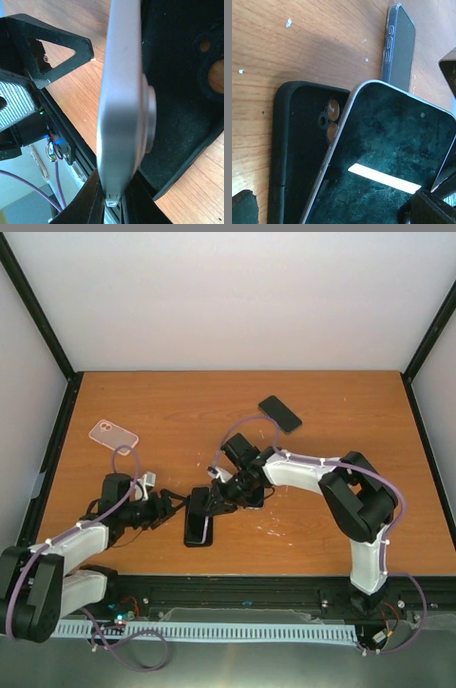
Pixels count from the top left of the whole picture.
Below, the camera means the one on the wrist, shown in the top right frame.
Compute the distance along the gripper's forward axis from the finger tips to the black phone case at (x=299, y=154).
That'd be 51 millimeters.
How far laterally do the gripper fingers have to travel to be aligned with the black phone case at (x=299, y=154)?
From here, 22 millimeters left.
